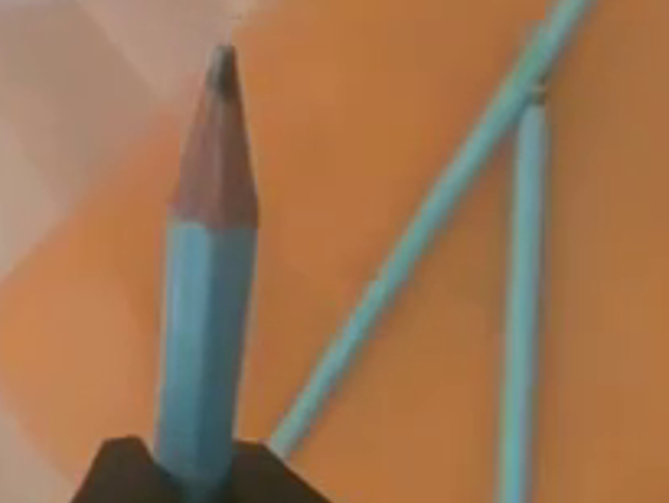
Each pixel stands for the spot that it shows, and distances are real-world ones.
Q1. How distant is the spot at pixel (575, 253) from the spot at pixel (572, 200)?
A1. 1.3 cm

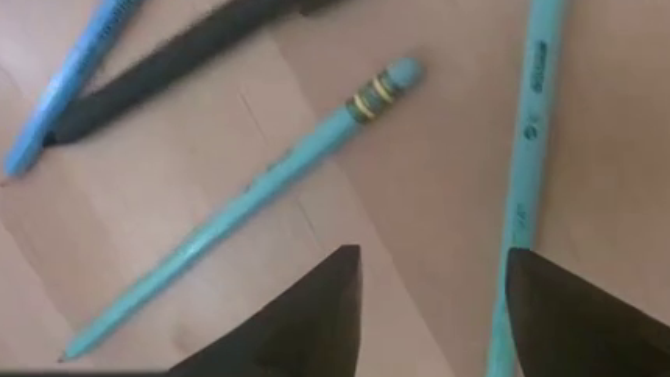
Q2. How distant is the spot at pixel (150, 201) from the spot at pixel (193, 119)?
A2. 3.6 cm

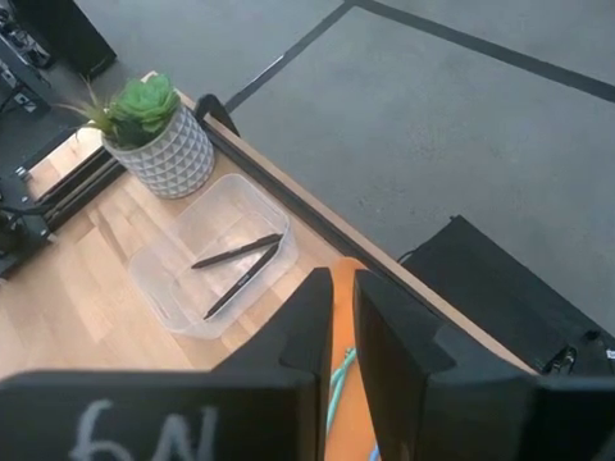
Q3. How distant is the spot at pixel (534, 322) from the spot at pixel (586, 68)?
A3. 130.3 cm

